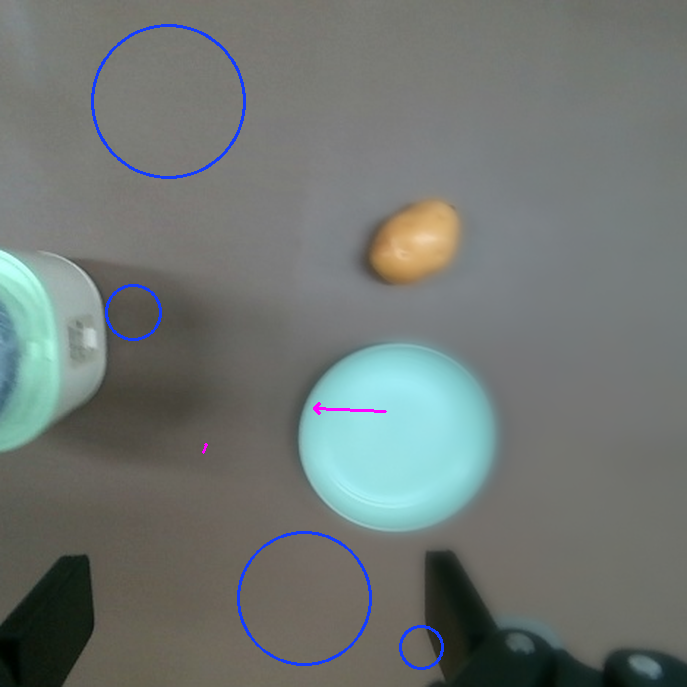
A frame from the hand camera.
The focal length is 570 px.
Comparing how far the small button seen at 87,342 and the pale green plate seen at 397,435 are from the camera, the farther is the pale green plate.
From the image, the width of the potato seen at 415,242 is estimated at 92 mm.
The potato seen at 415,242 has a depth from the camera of 522 mm.
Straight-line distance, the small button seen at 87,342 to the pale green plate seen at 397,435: 321 mm.
